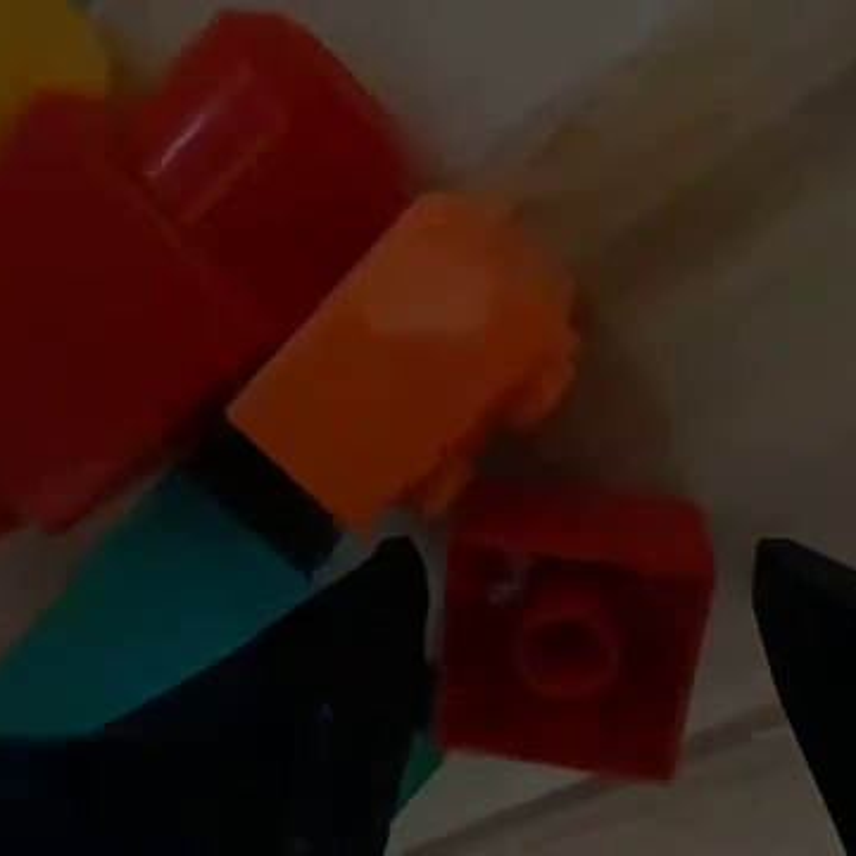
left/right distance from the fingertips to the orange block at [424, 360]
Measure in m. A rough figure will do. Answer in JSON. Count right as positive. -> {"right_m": -0.02}
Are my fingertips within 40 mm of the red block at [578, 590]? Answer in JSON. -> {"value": true}
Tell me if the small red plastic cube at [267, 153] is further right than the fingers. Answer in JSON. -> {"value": false}
